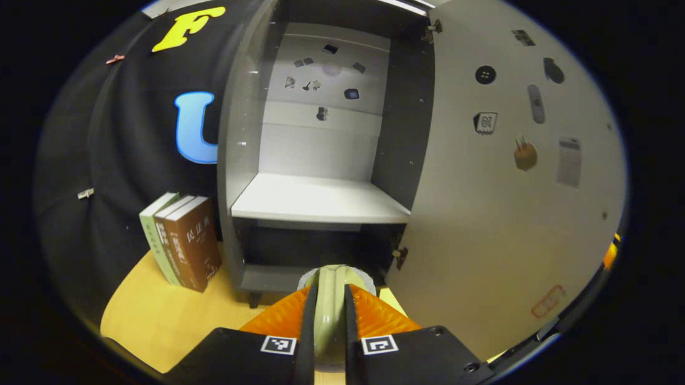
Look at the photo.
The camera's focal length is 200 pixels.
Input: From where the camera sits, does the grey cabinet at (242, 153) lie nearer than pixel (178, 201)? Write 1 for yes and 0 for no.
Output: 1
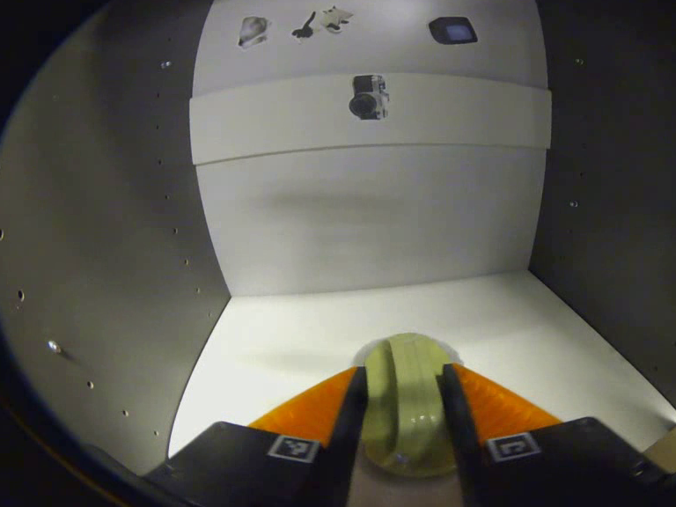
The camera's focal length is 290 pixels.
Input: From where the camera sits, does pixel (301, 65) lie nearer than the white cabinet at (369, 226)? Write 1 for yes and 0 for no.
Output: 1
